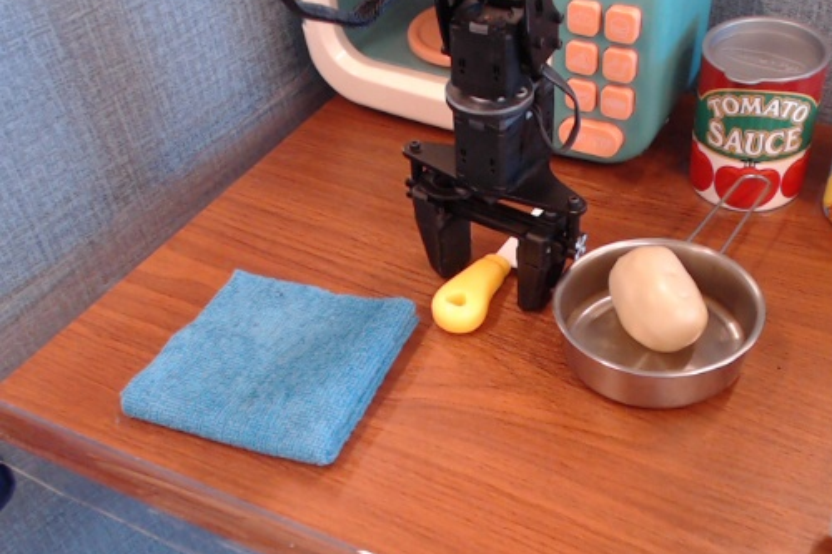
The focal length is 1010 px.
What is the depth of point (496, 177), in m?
0.47
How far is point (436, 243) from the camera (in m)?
0.52
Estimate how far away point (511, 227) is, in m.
0.49
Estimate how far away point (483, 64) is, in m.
0.44
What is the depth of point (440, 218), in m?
0.51
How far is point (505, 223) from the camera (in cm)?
49.3
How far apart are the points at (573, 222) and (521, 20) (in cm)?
9.2
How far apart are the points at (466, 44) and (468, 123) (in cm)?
3.8
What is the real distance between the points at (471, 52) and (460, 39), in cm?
0.7
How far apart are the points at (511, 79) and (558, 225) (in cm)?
7.4
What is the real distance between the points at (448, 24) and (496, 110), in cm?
4.3
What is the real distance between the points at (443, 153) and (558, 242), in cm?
7.5
